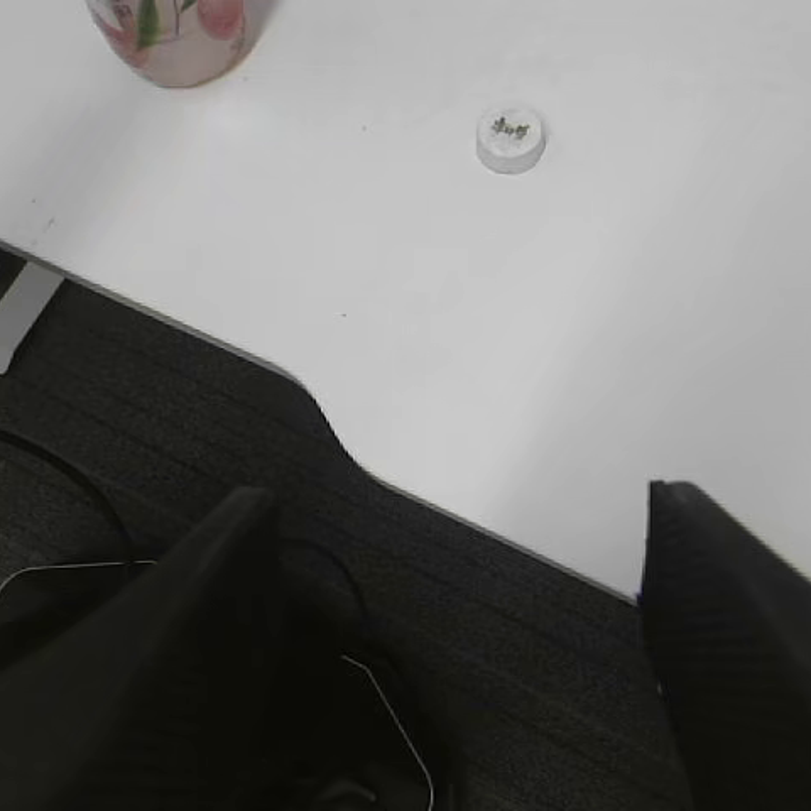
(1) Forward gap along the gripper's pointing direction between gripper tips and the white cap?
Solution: 27.1 cm
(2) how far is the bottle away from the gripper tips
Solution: 32.6 cm
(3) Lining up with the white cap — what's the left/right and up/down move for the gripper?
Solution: right: 2.6 cm; up: 1.7 cm
